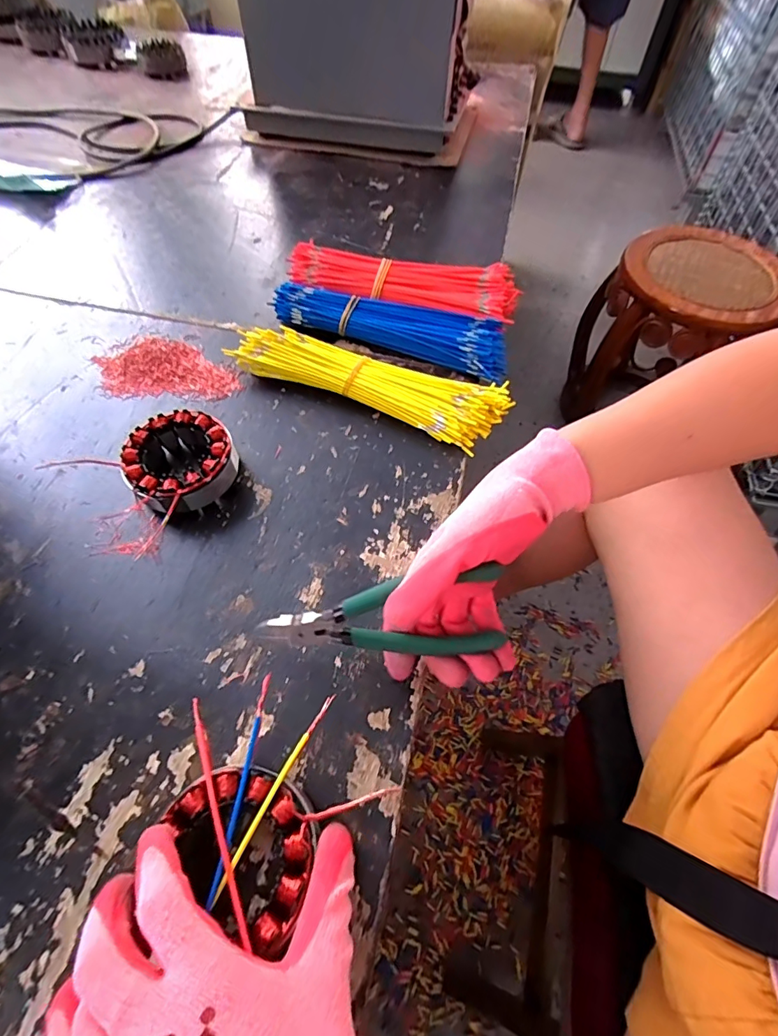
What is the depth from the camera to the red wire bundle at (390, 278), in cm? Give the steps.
Edge pixels: (291, 255), (519, 296)
Real span across the line of sight ≈ 26.3 cm
Apparent span = √((519 - 291)² + (296 - 255)²) = 232 px
Focal length ≈ 470 px
Depth = focal length · real span / apparent span = 470 · 26.3 / 232 = 53.3 cm
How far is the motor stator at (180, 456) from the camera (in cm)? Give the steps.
Edge pixels: (119, 462), (240, 462)
Real span across the line of sight ≈ 10.2 cm
Apparent span = 240 - 119 = 121 px
Depth = focal length · real span / apparent span = 470 · 10.2 / 121 = 39.6 cm
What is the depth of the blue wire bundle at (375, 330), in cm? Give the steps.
Edge pixels: (274, 310), (505, 355)
Real span across the line of sight ≈ 25.0 cm
Apparent span = √((505 - 274)² + (355 - 310)²) = 235 px
Depth = focal length · real span / apparent span = 470 · 25.0 / 235 = 50.0 cm
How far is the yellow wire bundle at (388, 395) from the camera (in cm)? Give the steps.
Edge pixels: (226, 351), (499, 423)
Real span across the line of sight ≈ 27.5 cm
Apparent span = √((499 - 226)² + (423 - 351)²) = 282 px
Depth = focal length · real span / apparent span = 470 · 27.5 / 282 = 45.8 cm
